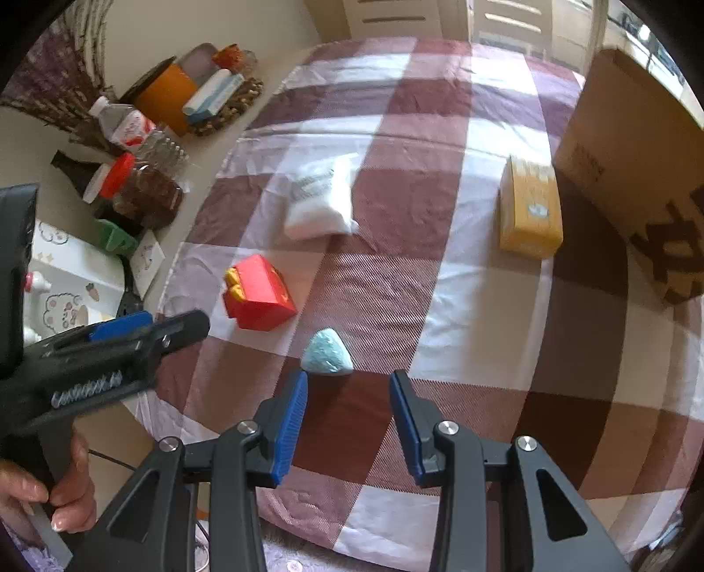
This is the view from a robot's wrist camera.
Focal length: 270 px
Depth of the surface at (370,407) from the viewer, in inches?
8.4 in

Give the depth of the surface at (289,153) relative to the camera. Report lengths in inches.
11.9 in

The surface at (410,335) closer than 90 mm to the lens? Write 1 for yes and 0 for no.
0

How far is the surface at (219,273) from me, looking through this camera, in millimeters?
287 mm

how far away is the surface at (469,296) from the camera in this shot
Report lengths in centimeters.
21.2 cm

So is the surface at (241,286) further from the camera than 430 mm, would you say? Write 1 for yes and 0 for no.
0

